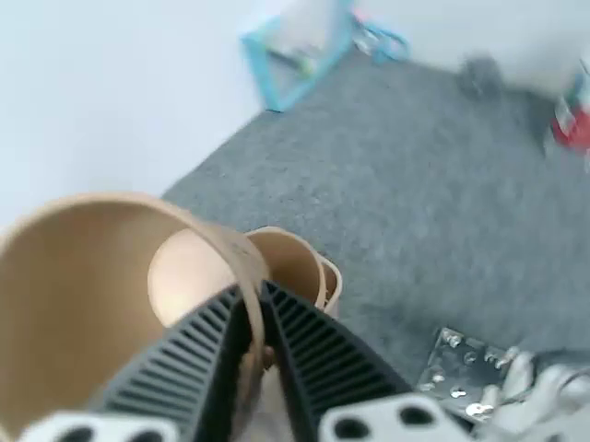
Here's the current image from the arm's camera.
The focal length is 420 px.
Depth estimate for the spot at [372, 378], please. Measure in inches. No need to be exact.
=> 3 in.
Depth estimate for the spot at [44, 42], please. Measure in inches. No need to be exact.
=> 15 in.
Depth estimate for the spot at [210, 41], please. Measure in inches. No need to be exact.
=> 21 in.
Depth estimate for the spot at [434, 278], please. Measure in inches. No need to be exact.
=> 16 in.
Depth estimate for the spot at [529, 266], please. Measure in inches. No need to be exact.
=> 15 in.
